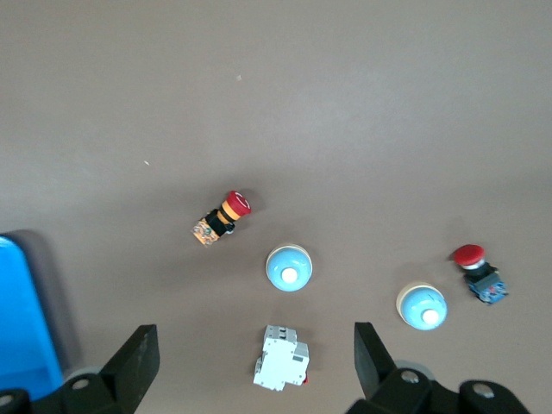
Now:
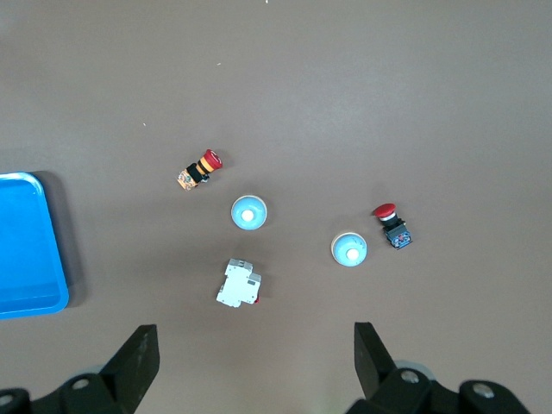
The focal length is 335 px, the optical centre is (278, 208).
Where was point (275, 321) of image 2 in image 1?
[328, 400]
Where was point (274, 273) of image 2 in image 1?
[325, 341]
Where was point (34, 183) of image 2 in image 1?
[11, 246]
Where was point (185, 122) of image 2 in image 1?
[200, 156]
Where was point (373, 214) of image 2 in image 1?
[450, 259]
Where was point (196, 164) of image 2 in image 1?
[217, 211]
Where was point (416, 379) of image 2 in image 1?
on the gripper
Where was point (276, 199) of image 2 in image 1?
[323, 248]
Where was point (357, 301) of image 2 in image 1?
[433, 369]
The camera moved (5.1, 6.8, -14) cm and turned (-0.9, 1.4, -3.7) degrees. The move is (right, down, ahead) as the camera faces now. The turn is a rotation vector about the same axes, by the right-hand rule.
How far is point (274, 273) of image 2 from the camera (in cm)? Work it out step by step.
Match in image 1: (325, 341)
Lens distortion: small
With the camera's turn undone = (325, 341) rotated by (0.9, -1.4, 3.7) degrees = (308, 337)
Disparity in y = 337 - 273 = 64 px
Pixels from centre = 337 - 208 = 129 px
Depth = (focal length × move down - pixels from centre × move ahead) / disparity = (335 × 6.8 - 129 × (-14)) / 64 = (2278 - (-1806)) / 64 = 4084 / 64 = 63.8 cm
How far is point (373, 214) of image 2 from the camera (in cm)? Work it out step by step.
Match in image 1: (450, 259)
Lens distortion: small
With the camera's turn undone = (450, 259) rotated by (0.9, -1.4, 3.7) degrees = (436, 264)
Disparity in x = 436 - 373 = 63 px
Pixels from centre = 436 - 278 = 158 px
Depth = (focal length × move right - pixels from centre × move ahead) / disparity = (335 × 5.1 - 158 × (-14)) / 63 = (1708.5 - (-2212)) / 63 = 3920.5 / 63 = 62.2 cm
